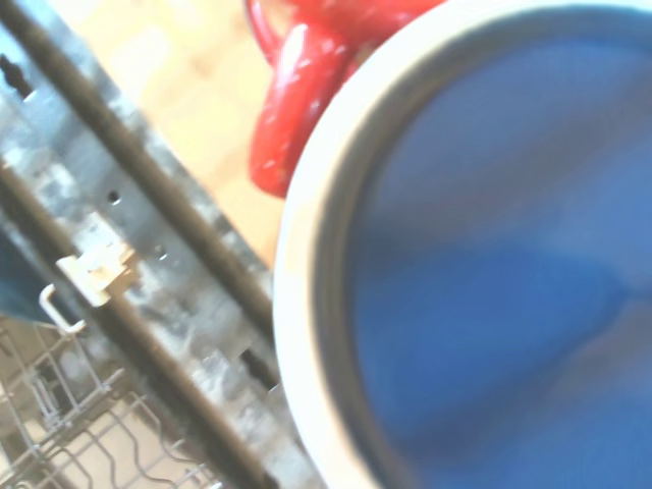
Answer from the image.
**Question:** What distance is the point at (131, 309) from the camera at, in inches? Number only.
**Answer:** 11.2

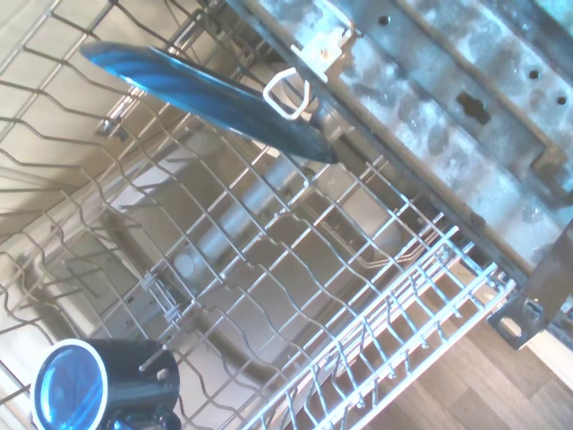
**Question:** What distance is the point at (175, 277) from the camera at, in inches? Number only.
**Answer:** 21.5

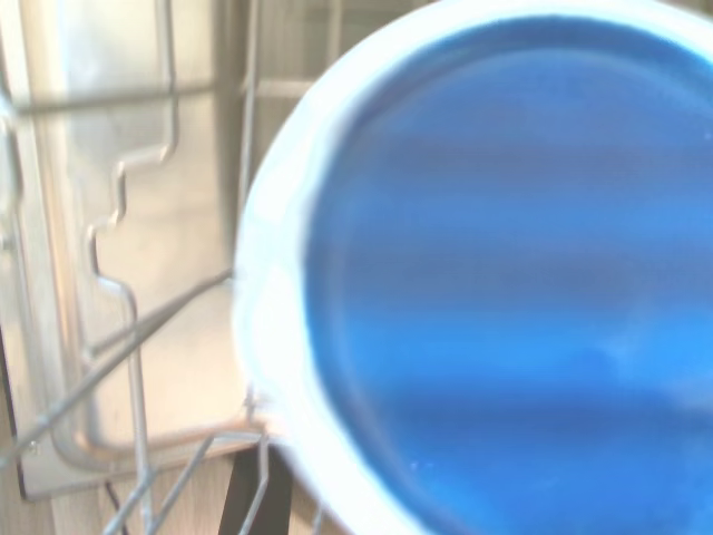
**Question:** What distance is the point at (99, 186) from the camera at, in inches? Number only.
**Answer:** 13.9

